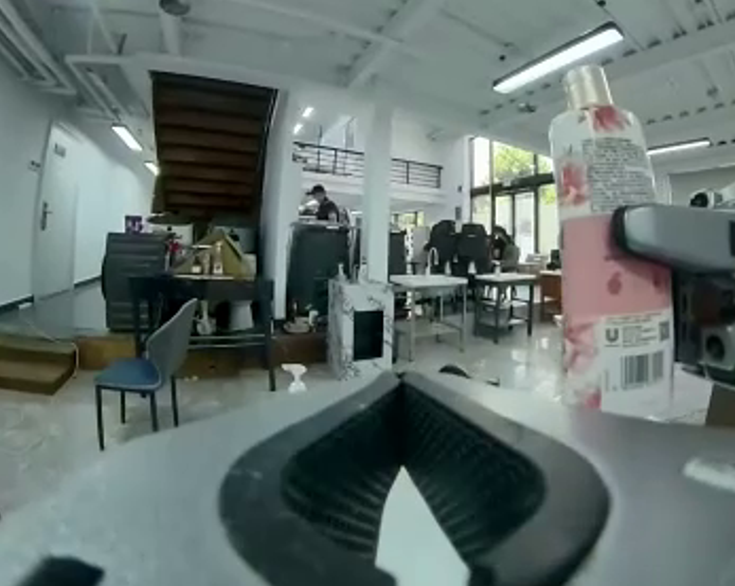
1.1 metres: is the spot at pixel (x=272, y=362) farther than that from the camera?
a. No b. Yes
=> b.
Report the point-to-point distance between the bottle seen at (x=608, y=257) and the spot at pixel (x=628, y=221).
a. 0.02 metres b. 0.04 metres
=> a.
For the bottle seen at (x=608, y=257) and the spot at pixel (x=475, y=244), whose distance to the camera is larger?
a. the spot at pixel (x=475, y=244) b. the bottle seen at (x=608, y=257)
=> a.
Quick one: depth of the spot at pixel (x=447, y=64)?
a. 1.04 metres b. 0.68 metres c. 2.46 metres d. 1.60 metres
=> c.
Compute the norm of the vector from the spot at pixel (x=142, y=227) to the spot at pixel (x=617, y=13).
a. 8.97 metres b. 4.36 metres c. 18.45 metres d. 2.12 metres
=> b.
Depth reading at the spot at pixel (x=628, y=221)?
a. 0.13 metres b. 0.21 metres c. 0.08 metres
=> a.
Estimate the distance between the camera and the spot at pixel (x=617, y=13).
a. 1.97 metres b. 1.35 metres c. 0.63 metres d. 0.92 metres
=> b.
